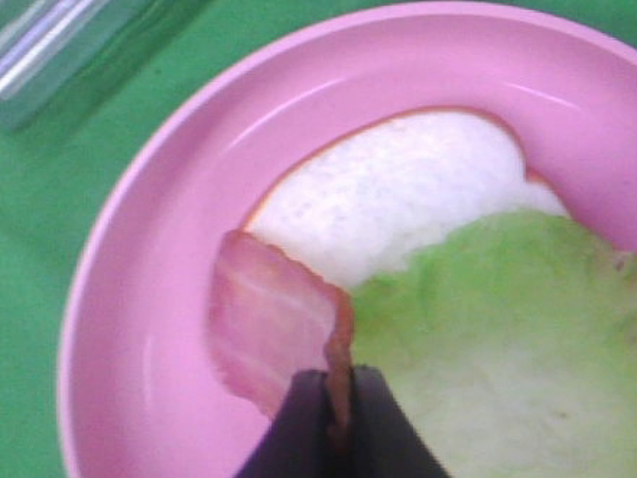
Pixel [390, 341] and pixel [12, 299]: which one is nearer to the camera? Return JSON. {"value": "pixel [390, 341]"}
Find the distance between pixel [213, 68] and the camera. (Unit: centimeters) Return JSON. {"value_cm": 22.2}
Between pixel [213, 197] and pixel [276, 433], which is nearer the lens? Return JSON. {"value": "pixel [276, 433]"}
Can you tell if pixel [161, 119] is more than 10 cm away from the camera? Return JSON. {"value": true}
